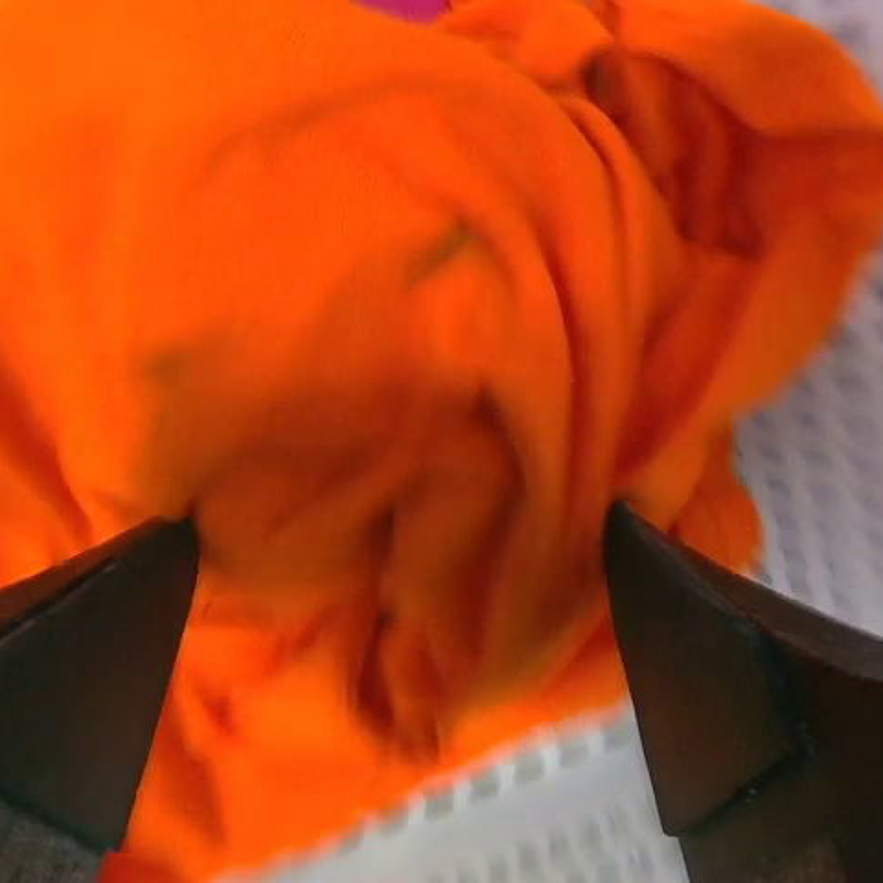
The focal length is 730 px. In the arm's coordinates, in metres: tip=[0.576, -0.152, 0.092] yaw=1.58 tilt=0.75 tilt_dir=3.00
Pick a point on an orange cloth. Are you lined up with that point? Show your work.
Orange cloth: pixel (378, 293)
Spot straight below the gripper: (397, 527)
Offset right in the picture ≈ -0.005 m
Offset up in the picture ≈ 0.046 m
Picture right, in the arm's axes = (cos(yaw), sin(yaw)) = (cos(1.58), sin(1.58)) = (-0.009, 1.000)
Picture up, in the arm's axes = (-sin(yaw), cos(yaw)) = (-1.000, -0.009)
Move = offset right × picture right + offset up × picture up = -0.005 × (-0.009, 1.000) + 0.046 × (-1.000, -0.009) = (-0.046, -0.005) m
Target = tip + move = (0.576, -0.152) + (-0.046, -0.005) = (0.530, -0.157) m
Length of the move = √((-0.046)² + (-0.005)²) = 0.046 m
Lined up (within 0.02 m)? 0.046 ≥ 0.02, so no
